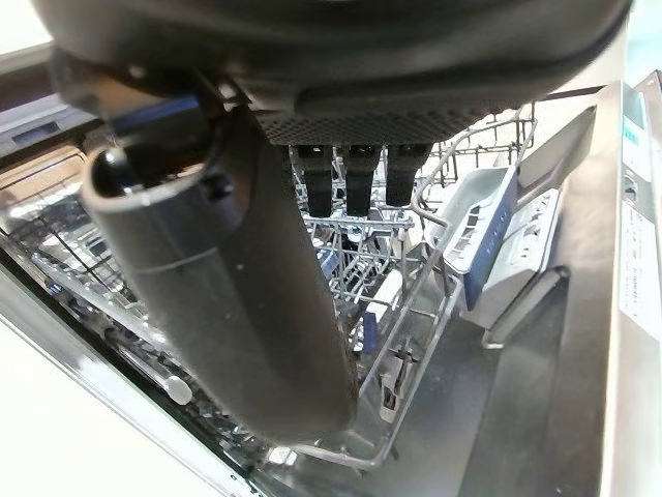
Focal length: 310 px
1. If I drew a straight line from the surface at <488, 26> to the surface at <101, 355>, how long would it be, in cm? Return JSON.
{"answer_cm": 36.7}
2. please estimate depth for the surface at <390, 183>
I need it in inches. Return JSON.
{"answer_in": 5.6}
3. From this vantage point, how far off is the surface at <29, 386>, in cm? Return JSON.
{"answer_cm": 24.4}
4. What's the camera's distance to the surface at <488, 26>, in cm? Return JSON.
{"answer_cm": 4.5}
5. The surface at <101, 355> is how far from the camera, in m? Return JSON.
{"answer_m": 0.295}
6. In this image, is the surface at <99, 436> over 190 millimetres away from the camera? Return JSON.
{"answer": true}
